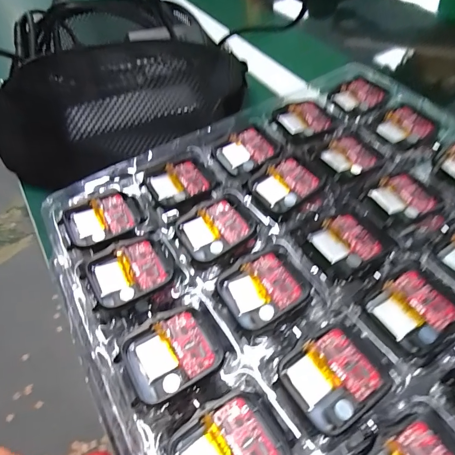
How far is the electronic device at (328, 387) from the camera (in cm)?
15.6
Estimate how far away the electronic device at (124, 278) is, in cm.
19.7
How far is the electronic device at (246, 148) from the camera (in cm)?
25.0
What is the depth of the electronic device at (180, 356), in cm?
16.6
